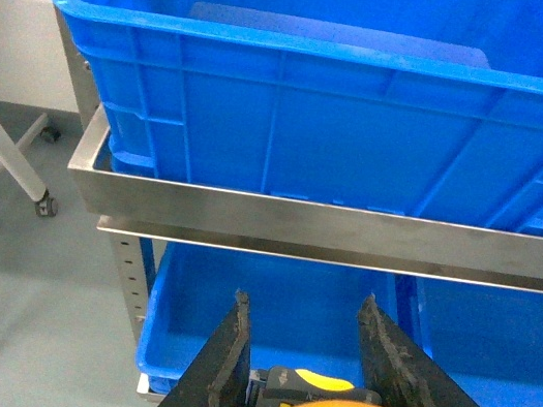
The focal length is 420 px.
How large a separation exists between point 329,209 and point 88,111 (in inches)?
11.67

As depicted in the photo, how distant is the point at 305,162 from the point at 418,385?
0.26 meters

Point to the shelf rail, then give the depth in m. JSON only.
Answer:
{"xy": [341, 235], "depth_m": 0.363}

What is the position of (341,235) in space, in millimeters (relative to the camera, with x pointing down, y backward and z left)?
(28, -363, -62)

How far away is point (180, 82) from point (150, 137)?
0.06m

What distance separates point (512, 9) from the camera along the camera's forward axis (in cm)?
50.9

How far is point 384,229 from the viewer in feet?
1.16

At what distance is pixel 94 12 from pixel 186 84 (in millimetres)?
64

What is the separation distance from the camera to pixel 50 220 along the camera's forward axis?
4.123ft

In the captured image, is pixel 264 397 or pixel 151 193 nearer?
pixel 264 397

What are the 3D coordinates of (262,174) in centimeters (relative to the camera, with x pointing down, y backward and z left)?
(-2.3, -33.4, 0.7)

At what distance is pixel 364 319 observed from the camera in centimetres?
9.1

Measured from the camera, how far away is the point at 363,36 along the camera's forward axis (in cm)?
54.2

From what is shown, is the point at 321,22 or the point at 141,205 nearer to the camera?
the point at 141,205

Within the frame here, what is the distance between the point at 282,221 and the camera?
1.181 ft

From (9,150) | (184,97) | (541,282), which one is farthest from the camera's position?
(9,150)

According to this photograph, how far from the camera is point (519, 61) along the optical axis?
52.5cm

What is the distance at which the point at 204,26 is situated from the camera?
0.786 ft
